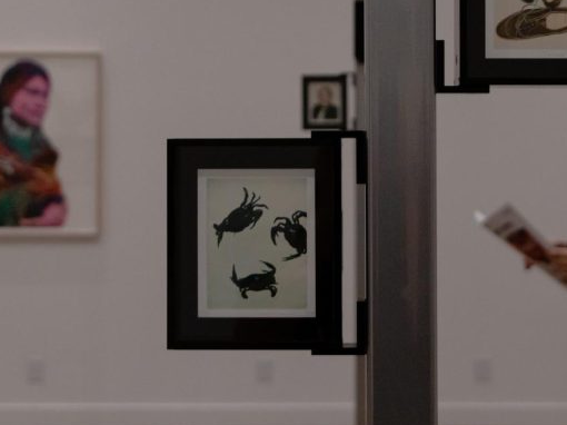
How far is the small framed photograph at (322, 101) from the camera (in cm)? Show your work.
Edge pixels: (325, 75), (325, 130)
Physical size ≈ 30.8 cm
Size in pixels = 130 - 75 = 55 px
Focal length ≈ 1060 px
Distance = focal length * physical size / size in pixels = 1060 * 30.8 / 55 = 593.6 cm
